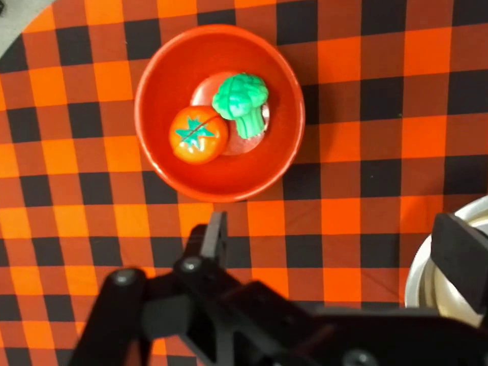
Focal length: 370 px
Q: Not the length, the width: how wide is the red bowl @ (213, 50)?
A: My estimate is 16.9 cm.
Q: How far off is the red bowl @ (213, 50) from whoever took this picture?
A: Maybe 37.8 cm.
